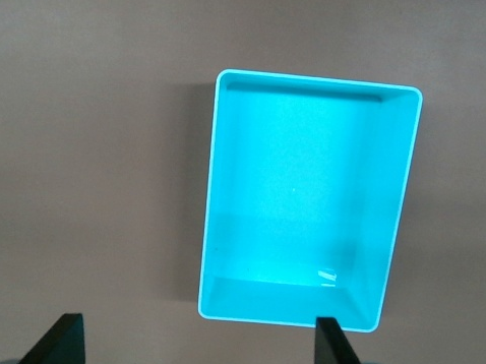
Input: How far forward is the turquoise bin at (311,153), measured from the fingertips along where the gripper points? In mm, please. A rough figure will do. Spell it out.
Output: Three hundred eighty-eight millimetres
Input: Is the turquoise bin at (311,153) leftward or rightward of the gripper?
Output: Right
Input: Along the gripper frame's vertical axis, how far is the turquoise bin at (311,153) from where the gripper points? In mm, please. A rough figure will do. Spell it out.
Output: Up: fifty-three millimetres
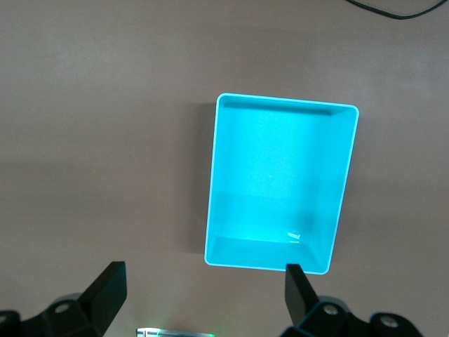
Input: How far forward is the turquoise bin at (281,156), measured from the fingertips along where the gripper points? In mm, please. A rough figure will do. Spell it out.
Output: Three hundred eighty-eight millimetres
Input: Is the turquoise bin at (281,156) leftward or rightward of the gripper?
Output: Right
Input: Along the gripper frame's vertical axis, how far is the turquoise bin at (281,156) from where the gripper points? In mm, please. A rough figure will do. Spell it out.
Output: Up: forty-two millimetres
